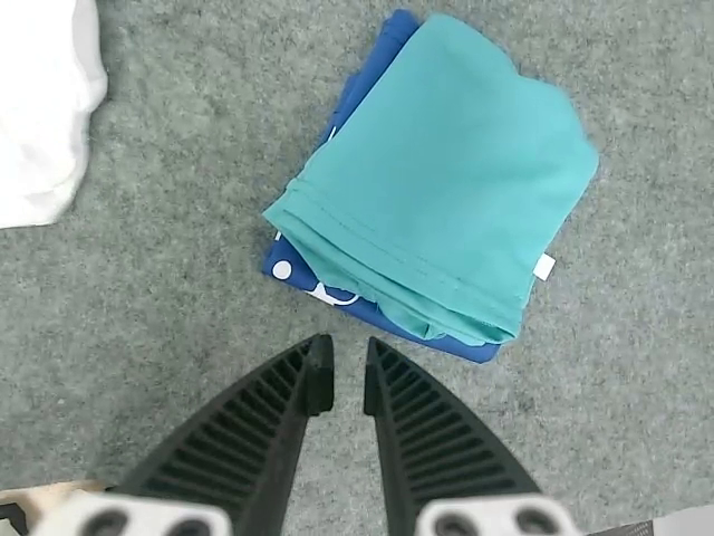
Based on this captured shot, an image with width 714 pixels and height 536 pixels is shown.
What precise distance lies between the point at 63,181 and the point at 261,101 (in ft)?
0.360

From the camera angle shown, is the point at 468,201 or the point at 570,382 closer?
the point at 468,201

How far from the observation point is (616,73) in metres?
0.356

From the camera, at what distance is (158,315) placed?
0.269m

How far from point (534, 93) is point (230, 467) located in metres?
0.268

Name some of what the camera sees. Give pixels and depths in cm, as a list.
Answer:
- folded teal shirt (446, 213): 27.5 cm
- folded blue shirt (299, 267): 27.4 cm
- white shirt (45, 111): 24.8 cm

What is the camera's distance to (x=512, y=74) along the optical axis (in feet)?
0.939

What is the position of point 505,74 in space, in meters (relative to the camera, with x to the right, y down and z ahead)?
(0.086, -0.106, 0.285)

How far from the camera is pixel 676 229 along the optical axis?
376mm

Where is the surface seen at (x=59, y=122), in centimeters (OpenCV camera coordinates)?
(-14.4, -7.0, 25.0)

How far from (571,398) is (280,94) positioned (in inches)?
10.95

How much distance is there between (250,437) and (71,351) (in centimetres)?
20.4

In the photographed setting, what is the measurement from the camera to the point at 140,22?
26.3cm

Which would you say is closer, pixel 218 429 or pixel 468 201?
pixel 218 429

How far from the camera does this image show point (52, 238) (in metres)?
0.254

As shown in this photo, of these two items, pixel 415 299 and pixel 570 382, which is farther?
pixel 570 382

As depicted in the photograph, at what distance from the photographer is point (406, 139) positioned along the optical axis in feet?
0.896

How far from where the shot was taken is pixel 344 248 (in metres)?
0.257
